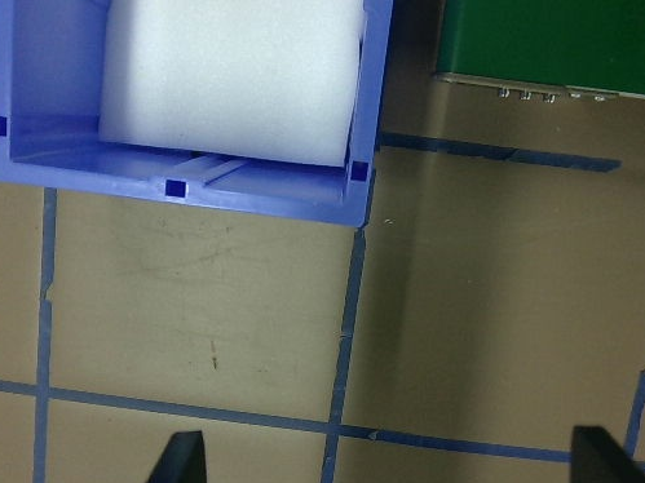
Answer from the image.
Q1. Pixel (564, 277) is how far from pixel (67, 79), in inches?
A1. 14.7 in.

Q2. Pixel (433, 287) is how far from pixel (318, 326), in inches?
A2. 3.8 in.

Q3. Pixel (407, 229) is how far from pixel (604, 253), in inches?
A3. 5.9 in.

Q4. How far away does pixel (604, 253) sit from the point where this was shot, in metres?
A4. 0.448 m.

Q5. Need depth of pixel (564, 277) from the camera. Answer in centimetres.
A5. 45.4 cm.

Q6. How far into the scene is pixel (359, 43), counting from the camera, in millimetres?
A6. 391 mm.

